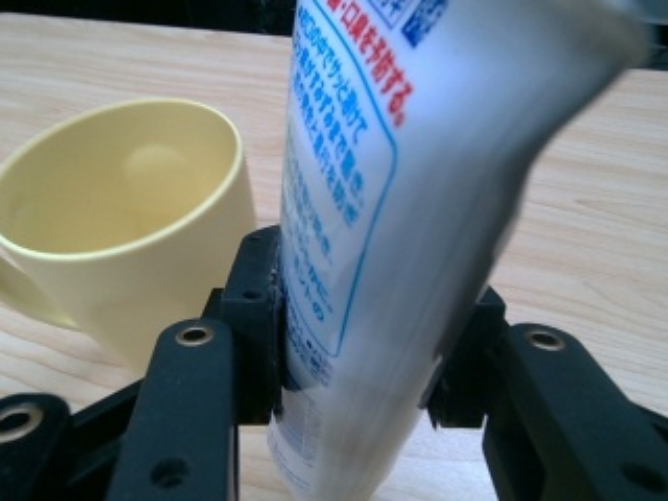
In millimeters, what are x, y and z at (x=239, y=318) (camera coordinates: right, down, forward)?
(-16, 12, 77)

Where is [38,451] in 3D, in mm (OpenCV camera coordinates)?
(-35, 24, 51)

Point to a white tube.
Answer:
[366, 239]

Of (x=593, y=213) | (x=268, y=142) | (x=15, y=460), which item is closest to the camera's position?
(x=15, y=460)

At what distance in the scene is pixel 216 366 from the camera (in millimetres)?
65

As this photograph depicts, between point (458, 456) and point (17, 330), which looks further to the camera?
point (17, 330)

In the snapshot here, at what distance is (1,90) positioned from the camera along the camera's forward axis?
1.347 ft

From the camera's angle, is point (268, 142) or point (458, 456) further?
point (268, 142)

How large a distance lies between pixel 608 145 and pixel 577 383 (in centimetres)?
29.5

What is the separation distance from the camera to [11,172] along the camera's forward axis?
0.508 feet

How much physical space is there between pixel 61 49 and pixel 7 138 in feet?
0.56

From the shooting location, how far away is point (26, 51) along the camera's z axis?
0.47 metres

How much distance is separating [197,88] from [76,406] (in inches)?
11.22

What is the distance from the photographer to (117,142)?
0.18 m

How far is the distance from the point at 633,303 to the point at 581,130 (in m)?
0.15

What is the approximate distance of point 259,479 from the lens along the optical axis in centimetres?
17.6

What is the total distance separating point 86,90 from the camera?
399 millimetres

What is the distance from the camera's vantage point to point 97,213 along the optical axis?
0.19 m
